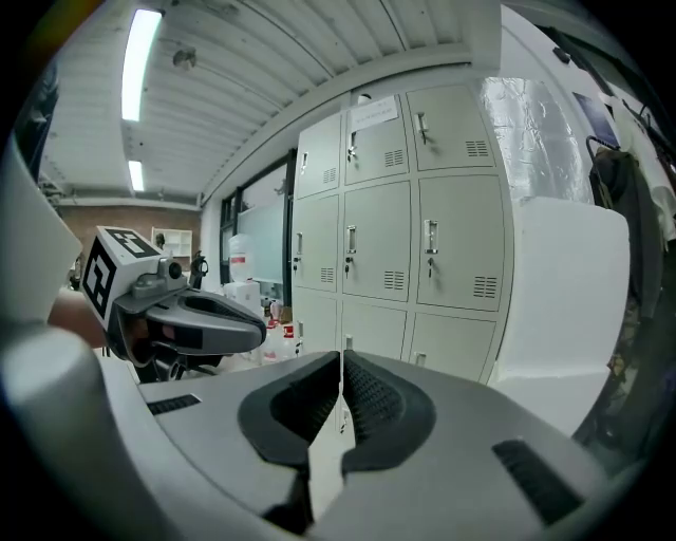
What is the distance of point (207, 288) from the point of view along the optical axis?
3.232m

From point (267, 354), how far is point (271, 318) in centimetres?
46.4

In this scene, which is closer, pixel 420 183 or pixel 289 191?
pixel 420 183

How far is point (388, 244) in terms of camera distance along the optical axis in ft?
1.785

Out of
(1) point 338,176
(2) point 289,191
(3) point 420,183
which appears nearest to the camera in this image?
(3) point 420,183

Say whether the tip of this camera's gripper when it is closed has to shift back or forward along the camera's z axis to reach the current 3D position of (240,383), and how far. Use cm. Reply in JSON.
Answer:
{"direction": "back", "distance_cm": 5.2}

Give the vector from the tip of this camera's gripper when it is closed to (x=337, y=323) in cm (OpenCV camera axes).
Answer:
(-0.6, 17.4, 58.2)

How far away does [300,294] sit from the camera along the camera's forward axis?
2.631 ft

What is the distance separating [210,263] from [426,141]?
4.447 meters

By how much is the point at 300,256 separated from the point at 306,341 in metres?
0.454

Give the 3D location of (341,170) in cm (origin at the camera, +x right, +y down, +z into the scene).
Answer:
(0.6, -44.4, 62.8)

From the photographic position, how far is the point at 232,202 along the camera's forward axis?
10.411 ft

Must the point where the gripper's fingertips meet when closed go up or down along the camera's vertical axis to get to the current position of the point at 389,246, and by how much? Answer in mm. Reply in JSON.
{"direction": "up", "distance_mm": 144}

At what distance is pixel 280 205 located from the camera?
2.070m

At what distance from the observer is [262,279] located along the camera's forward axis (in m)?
2.404

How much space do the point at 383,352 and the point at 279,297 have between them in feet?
6.241

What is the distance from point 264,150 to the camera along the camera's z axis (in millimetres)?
1804

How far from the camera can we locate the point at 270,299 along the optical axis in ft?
7.498

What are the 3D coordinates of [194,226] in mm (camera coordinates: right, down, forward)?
(-4060, -1284, 3474)

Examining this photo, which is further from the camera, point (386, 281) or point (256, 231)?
point (256, 231)

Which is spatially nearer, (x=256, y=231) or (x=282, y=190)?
(x=282, y=190)

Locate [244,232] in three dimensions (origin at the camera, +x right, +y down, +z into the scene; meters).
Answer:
(-1.800, -0.745, 2.706)

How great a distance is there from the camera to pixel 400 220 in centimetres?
51.4

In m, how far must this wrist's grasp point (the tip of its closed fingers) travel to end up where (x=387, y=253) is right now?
0.489

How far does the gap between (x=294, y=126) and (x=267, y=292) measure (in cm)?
227.2

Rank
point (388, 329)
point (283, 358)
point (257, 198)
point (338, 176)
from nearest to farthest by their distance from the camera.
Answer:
1. point (388, 329)
2. point (338, 176)
3. point (283, 358)
4. point (257, 198)

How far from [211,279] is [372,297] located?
422.9cm
